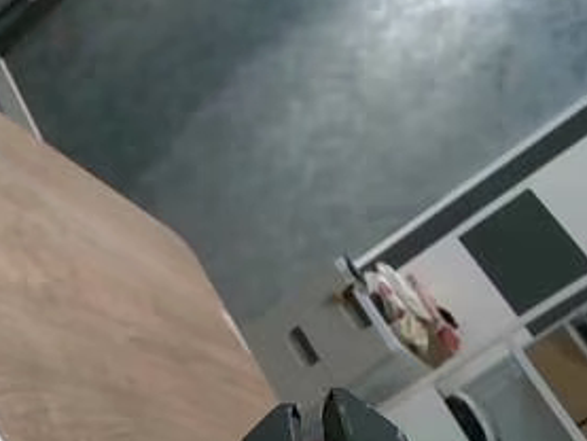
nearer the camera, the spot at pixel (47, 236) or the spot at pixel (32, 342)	spot at pixel (32, 342)
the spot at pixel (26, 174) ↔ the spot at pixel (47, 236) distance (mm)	72
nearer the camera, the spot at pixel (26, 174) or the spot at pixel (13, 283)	spot at pixel (13, 283)
